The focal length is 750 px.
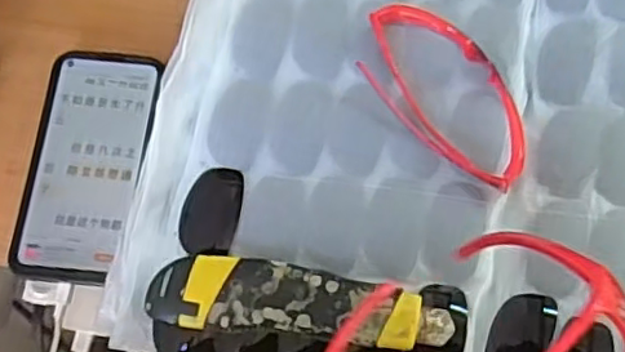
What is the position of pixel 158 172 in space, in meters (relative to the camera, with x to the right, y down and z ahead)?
(-0.085, -0.002, 0.441)

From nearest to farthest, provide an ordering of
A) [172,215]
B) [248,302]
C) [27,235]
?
[248,302] < [172,215] < [27,235]

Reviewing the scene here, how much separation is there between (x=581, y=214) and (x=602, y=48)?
102mm

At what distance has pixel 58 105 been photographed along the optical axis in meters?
0.57

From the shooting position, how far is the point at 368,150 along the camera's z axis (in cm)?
43.7

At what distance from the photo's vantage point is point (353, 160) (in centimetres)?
43.8

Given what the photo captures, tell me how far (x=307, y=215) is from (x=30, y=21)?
31.0 centimetres

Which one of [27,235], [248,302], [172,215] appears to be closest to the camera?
[248,302]

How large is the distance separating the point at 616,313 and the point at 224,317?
239 mm

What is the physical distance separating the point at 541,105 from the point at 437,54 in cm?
7.0

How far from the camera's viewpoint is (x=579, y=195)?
16.30 inches

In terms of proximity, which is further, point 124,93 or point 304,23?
point 124,93

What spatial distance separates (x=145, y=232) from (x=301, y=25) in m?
0.15

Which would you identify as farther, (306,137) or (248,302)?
(306,137)

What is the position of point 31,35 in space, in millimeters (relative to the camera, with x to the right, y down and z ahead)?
(-212, -108, 612)

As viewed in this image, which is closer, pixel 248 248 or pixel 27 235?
pixel 248 248

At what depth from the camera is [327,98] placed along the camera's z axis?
450mm

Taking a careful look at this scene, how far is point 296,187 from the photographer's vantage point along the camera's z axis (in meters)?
0.44

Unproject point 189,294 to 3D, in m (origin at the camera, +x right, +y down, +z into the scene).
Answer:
(-0.064, 0.062, 0.410)

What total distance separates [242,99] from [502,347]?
212 mm

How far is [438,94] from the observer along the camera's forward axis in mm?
441

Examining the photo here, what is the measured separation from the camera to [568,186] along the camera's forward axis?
0.42 metres

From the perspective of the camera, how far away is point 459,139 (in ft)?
1.41
